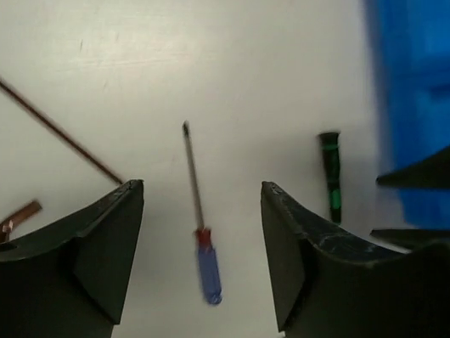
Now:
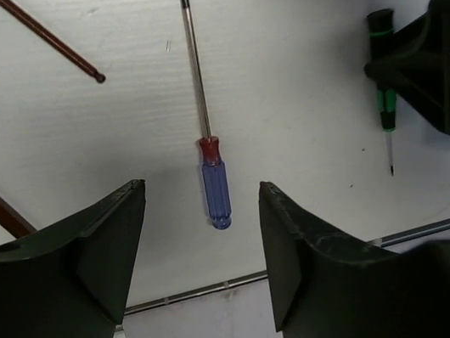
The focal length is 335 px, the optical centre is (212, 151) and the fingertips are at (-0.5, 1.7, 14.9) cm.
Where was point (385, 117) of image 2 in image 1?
[334, 212]
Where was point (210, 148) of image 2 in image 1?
[204, 236]
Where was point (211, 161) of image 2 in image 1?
[205, 247]
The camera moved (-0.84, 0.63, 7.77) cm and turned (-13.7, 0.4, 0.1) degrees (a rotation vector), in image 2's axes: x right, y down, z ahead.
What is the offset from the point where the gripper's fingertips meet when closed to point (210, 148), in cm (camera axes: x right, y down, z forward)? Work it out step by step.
Match in image 1: (204, 236)
Lens distortion: small
Corrected for the turn = (204, 236) rotated by (13.7, -0.4, -0.1) degrees = (202, 154)
Shift in x = 202 - 210 = -8 px, too small to triangulate
Estimated depth ≈ 24.0 cm
Right of the camera = (x - centre x) * depth / focal length = (210 - 212) * 24.0 / 335 = -0.1 cm
Down from the camera = (y - centre y) * depth / focal length = (148 - 151) * 24.0 / 335 = -0.2 cm
Offset = (right, down, depth) - fingertips = (-0.1, -0.2, 24.0) - (-0.5, 1.7, 14.9) = (0.4, -1.9, 9.1) cm
Is that point where the fingertips would close? no
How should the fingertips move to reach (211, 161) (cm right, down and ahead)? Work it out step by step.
Match in image 1: (205, 247)
Lens distortion: small
Corrected for the turn = (205, 247) rotated by (13.7, -0.4, -0.1) degrees = (203, 164)
Shift in x = 203 - 211 = -8 px, too small to triangulate
Estimated depth ≈ 24.4 cm
Right of the camera = (x - centre x) * depth / focal length = (211 - 212) * 24.4 / 335 = -0.1 cm
Down from the camera = (y - centre y) * depth / focal length = (161 - 151) * 24.4 / 335 = 0.7 cm
Offset = (right, down, depth) - fingertips = (-0.1, 0.7, 24.4) - (-0.5, 1.7, 14.9) = (0.4, -1.0, 9.5) cm
Is that point where the fingertips would close? no
